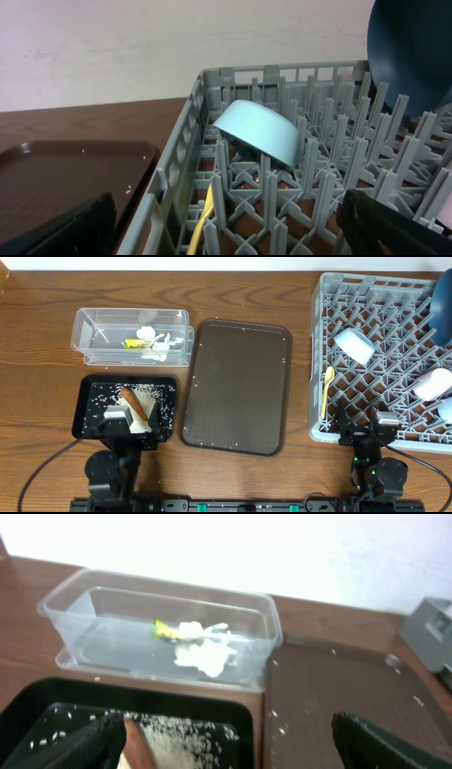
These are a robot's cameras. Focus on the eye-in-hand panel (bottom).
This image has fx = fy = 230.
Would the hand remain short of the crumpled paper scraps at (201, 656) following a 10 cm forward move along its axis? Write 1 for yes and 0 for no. 1
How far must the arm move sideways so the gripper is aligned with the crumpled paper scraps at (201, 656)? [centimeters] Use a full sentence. The lateral shift required before the jaws line up with the crumpled paper scraps at (201, 656) is 4 cm left.
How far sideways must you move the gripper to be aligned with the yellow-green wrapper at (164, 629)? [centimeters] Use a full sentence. The side-to-side move that centers the gripper on the yellow-green wrapper at (164, 629) is 8 cm left.
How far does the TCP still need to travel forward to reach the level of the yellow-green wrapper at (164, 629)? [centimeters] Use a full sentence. Along the tool axis, the yellow-green wrapper at (164, 629) sits beyond the tool tip by 20 cm.
